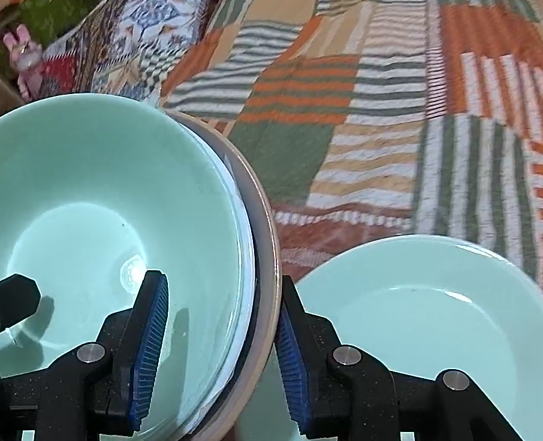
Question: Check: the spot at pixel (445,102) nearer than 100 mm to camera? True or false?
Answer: False

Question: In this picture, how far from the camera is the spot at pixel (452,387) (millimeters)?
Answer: 70 mm

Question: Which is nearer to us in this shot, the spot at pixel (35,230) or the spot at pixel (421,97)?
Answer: The spot at pixel (35,230)

